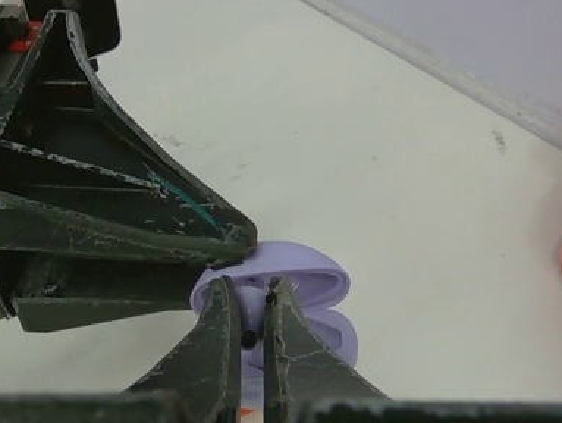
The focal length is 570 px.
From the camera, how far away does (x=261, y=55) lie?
0.584 meters

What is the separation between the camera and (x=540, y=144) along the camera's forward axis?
0.528 m

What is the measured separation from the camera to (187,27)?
0.608 metres

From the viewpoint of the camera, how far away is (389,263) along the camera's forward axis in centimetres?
41.6

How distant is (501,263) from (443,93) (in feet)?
0.690

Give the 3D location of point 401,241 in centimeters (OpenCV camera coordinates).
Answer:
(9.0, 2.3, 43.2)

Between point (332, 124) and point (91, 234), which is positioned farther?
point (332, 124)

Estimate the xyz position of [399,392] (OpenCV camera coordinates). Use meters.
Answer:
(0.072, 0.110, 0.348)

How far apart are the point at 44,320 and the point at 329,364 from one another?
0.128m

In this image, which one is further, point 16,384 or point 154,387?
point 16,384

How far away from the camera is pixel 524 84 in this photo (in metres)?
0.528

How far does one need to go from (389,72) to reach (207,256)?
1.535ft

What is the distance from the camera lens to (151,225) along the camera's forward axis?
16.4cm

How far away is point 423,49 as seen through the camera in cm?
58.8

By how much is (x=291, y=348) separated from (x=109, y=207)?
0.091 m

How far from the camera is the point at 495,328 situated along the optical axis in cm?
38.7

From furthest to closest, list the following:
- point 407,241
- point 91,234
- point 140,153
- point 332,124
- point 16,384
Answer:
point 332,124
point 407,241
point 16,384
point 140,153
point 91,234

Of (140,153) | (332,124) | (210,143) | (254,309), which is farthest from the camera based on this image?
(332,124)

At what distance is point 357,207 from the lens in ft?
1.479

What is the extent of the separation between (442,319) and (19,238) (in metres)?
0.302

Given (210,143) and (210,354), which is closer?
(210,354)

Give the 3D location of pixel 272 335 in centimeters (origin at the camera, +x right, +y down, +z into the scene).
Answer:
(-0.2, 2.2, 10.2)

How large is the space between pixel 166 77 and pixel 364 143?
19.8cm
